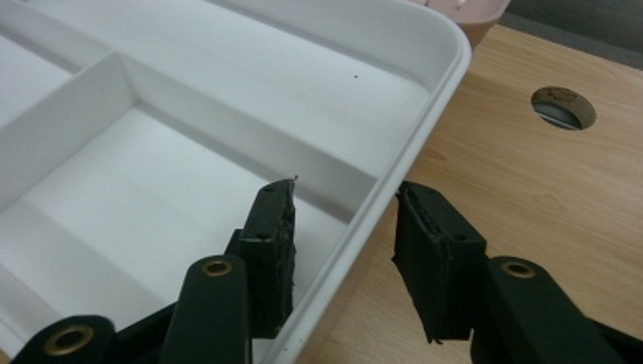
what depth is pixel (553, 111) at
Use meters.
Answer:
0.320
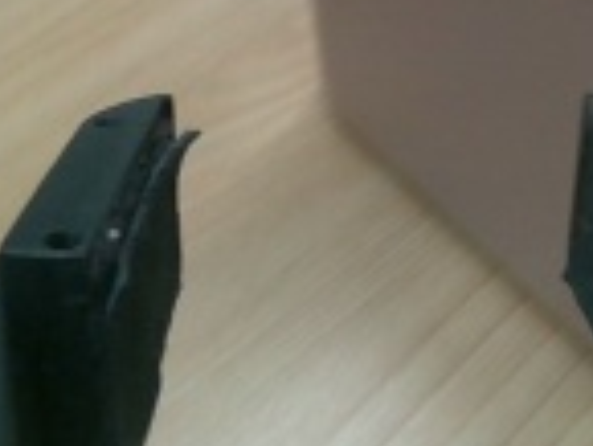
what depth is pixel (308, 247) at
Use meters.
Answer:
0.249
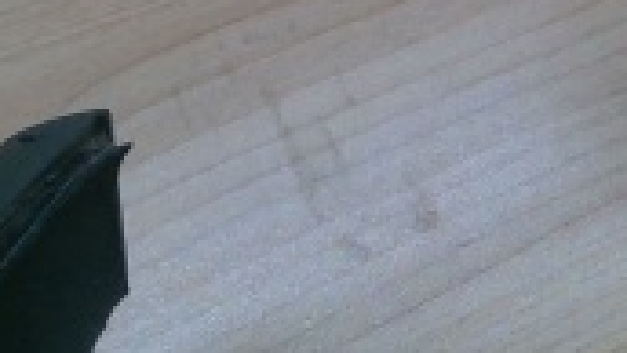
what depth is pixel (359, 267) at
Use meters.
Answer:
0.168
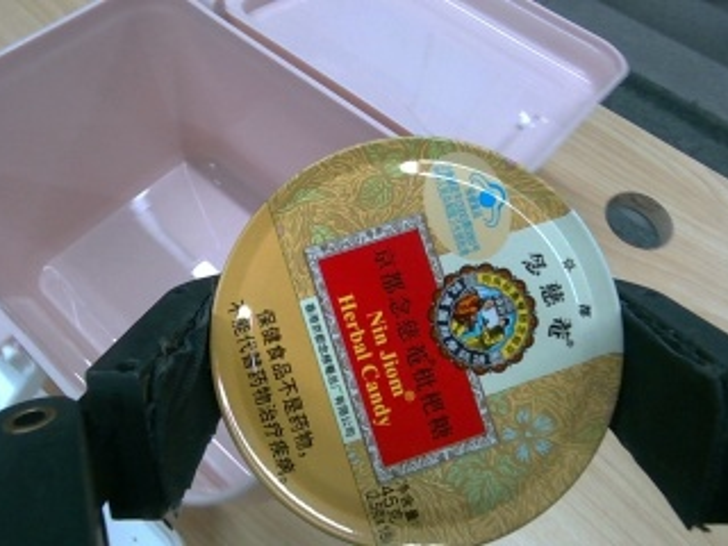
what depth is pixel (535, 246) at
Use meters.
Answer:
0.080
